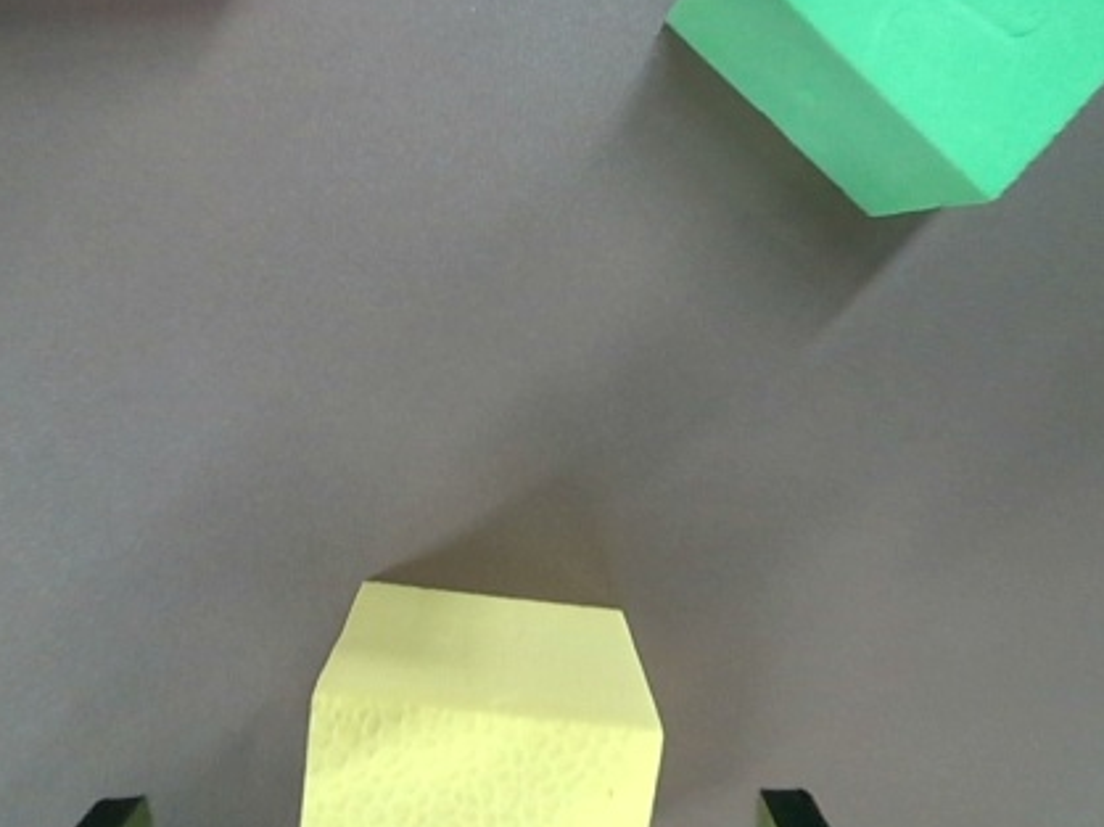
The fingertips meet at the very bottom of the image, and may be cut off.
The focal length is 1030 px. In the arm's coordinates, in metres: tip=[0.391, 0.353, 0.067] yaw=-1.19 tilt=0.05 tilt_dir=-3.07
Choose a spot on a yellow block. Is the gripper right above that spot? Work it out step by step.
Yellow block: pixel (484, 738)
Spot straight below the gripper: (463, 759)
Error right in the image ~ 0.004 m
Error up in the image ~ 0.004 m
Image right, in the arm's axes = (cos(yaw), sin(yaw)) = (cos(-1.19), sin(-1.19)) = (0.372, -0.928)
Image up, in the arm's axes = (-sin(yaw), cos(yaw)) = (0.928, 0.372)
Move = error right * image right + error up * image up = 0.004 * (0.372, -0.928) + 0.004 * (0.928, 0.372) = (0.005, -0.002) m
New position = tip + move = (0.391, 0.353) + (0.005, -0.002) = (0.396, 0.351) m
Length of the move = sqrt(0.005**2 + (-0.002)**2) = 0.005 m
Lined up (within 0.02 m)? 0.005 < 0.02, so yes
